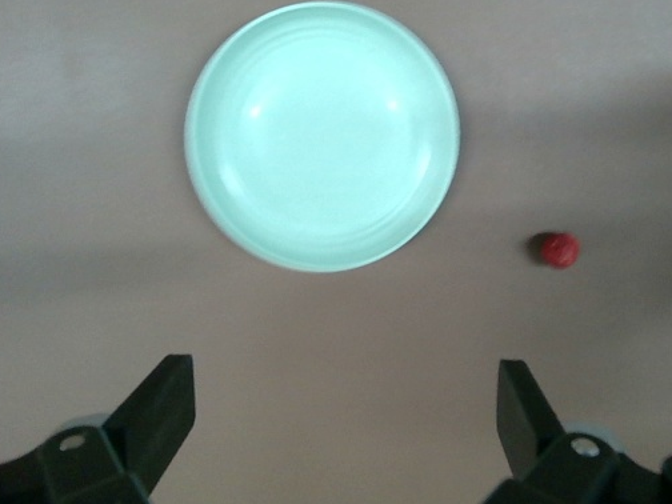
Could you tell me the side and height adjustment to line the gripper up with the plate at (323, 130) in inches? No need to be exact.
1 in left and 4 in up
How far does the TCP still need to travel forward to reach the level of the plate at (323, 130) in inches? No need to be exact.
10 in
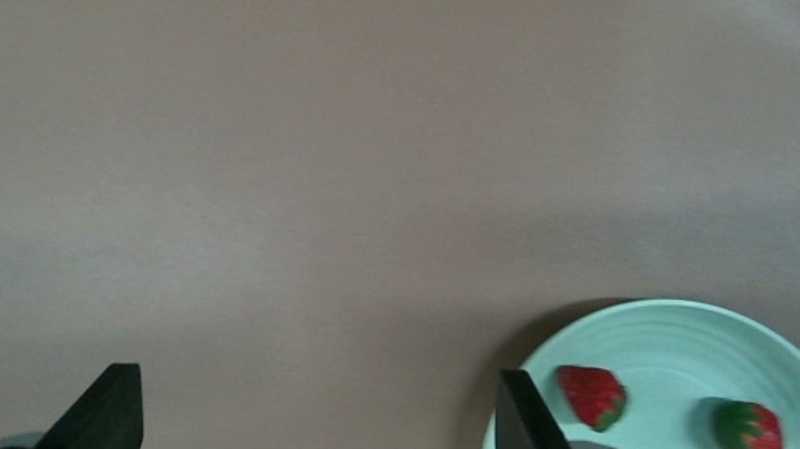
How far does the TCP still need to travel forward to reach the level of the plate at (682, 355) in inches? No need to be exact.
7 in
